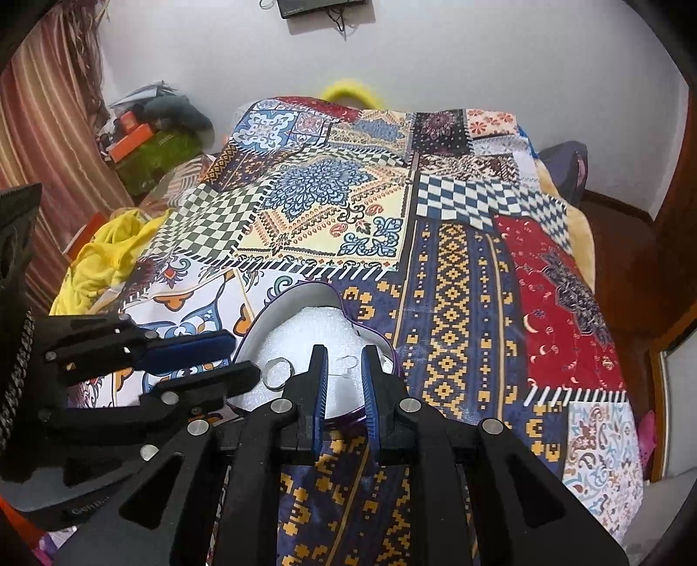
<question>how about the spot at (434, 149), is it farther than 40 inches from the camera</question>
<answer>no</answer>
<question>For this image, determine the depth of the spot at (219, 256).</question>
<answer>10.7 inches</answer>
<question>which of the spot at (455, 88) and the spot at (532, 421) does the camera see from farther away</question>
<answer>the spot at (455, 88)</answer>
